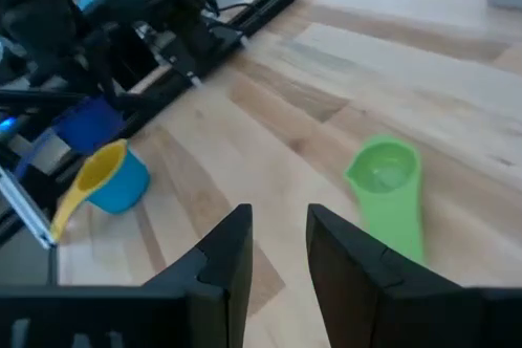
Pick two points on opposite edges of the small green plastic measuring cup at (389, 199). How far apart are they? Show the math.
Physical size ≈ 4.2 cm
Opposite edges: (358, 200), (418, 199)
Size in the image = √((418 - 358)² + (200 - 199)²) = 60 px
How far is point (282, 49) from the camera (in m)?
0.505
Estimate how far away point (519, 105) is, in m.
0.267
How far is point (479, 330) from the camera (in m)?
0.037
